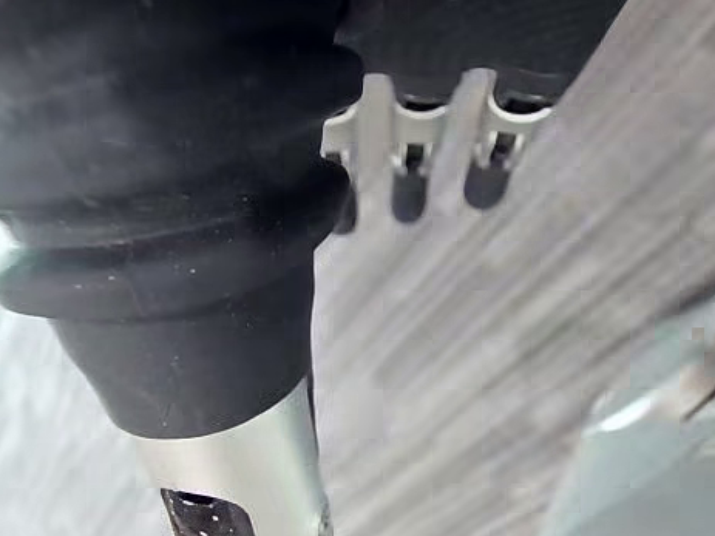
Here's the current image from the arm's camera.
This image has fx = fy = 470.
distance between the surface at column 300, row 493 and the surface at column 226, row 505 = 12 millimeters
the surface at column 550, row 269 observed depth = 576 millimeters
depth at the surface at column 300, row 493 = 75 millimeters
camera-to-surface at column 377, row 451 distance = 751 millimeters
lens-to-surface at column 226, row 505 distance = 70 millimeters
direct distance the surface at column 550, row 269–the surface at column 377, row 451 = 404 millimeters
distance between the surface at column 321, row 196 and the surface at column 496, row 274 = 588 millimeters
